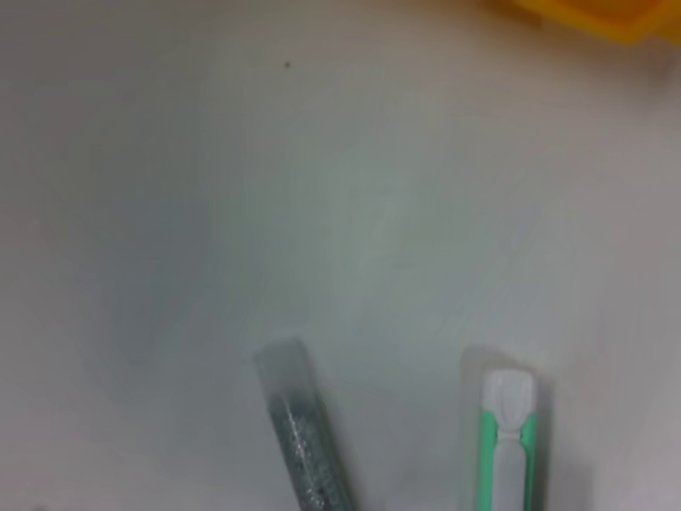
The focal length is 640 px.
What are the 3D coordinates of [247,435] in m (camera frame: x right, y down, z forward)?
(-0.031, 0.055, 0.197)

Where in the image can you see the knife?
(510, 437)

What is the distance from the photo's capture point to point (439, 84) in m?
0.197

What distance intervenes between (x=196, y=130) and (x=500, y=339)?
0.370ft

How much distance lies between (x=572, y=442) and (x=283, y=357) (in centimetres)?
9.0

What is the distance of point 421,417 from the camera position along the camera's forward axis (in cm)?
19.5

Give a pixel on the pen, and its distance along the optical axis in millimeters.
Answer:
(303, 427), 188 millimeters

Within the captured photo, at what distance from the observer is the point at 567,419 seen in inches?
7.57

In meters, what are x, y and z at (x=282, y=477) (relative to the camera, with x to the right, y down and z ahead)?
(-0.020, 0.067, 0.196)

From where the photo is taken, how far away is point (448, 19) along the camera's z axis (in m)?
0.197

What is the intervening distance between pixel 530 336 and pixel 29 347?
153mm

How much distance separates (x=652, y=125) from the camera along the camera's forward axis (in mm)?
193

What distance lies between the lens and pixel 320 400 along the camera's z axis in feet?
0.643

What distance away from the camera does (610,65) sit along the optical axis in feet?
0.637

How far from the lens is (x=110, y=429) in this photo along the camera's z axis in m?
0.199

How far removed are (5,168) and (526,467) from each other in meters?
0.181
